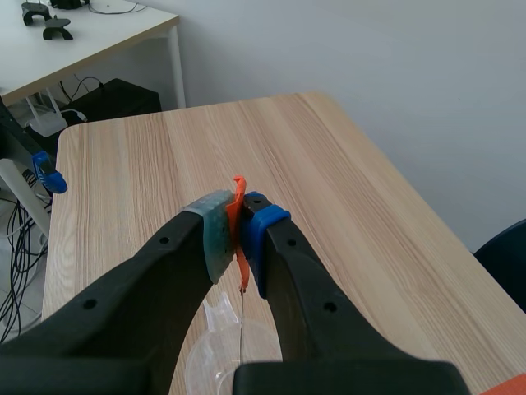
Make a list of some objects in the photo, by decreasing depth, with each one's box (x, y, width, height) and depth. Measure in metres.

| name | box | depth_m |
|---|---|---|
| black box | [25, 79, 136, 77] | 1.167 |
| black plastic stand | [43, 16, 30, 24] | 0.880 |
| white desk | [0, 0, 186, 108] | 0.794 |
| black chair | [474, 220, 52, 93] | 0.509 |
| clear plastic container | [185, 292, 97, 103] | 0.317 |

